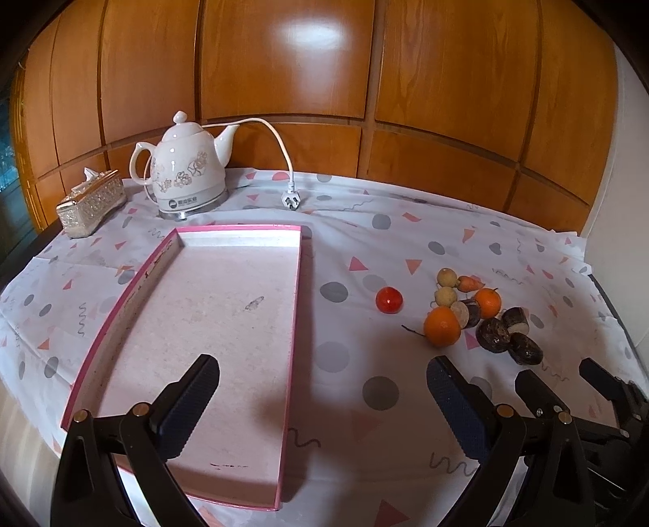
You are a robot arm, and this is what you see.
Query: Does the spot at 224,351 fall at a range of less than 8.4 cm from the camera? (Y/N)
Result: N
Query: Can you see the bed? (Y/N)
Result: N
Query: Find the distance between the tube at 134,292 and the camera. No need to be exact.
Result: I don't see a tube.
